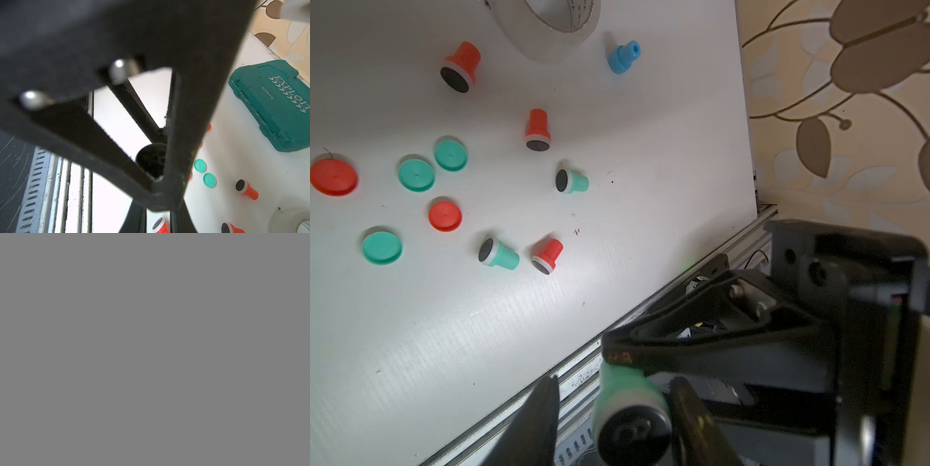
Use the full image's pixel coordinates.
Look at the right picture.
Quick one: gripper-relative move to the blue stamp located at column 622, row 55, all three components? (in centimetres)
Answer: Right: 1.1 centimeters, then up: 12.6 centimeters, then forward: 31.1 centimeters
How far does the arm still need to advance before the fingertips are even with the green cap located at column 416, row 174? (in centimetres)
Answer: 17.1 centimeters
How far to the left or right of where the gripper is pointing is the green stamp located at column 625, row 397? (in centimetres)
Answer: Right: 0.4 centimeters
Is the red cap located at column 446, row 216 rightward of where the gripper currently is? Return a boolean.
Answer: False
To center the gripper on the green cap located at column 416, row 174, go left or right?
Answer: Left
